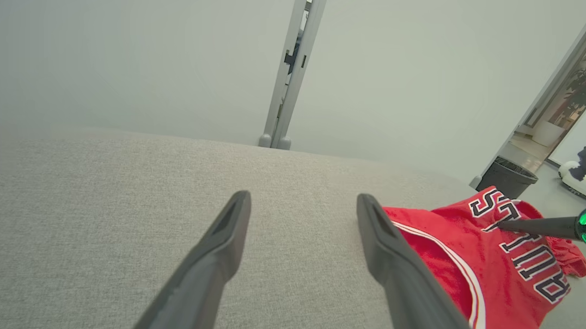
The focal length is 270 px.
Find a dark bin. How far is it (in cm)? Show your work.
Location: (506, 175)
Edges: (486, 171), (523, 191)
Size in the image = √((523 - 486)² + (191 - 171)²) = 42 px
Actual size ≈ 18.6 cm
Depth = focal length × actual size / size in the image = 270 × 18.6 / 42 = 119.6 cm
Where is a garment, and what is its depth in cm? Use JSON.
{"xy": [499, 269], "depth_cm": 30.7}
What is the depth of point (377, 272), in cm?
8.3
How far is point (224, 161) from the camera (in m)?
0.41
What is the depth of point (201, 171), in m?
0.36
